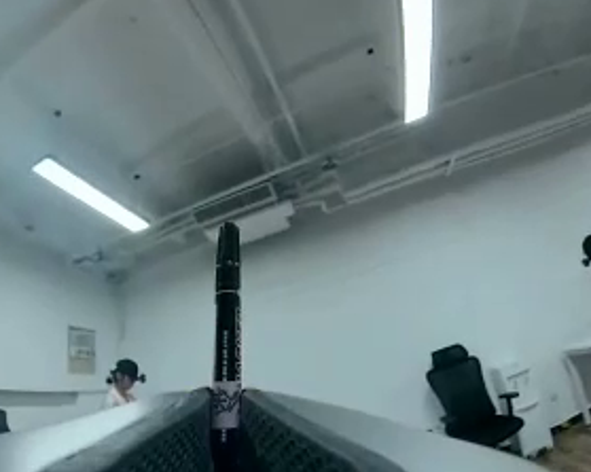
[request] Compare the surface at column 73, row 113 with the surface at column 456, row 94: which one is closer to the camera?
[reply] the surface at column 73, row 113
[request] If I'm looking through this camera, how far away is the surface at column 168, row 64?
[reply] 221 centimeters
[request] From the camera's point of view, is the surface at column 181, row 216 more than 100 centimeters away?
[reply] yes
